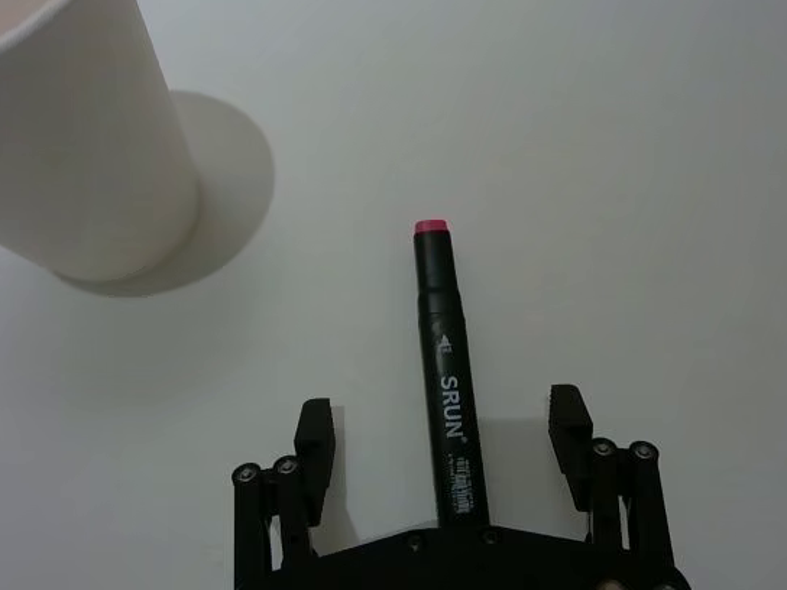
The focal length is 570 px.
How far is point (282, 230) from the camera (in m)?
0.23
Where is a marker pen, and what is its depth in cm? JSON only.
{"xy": [462, 502], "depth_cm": 17.2}
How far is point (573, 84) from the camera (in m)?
0.25
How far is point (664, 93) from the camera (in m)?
0.25
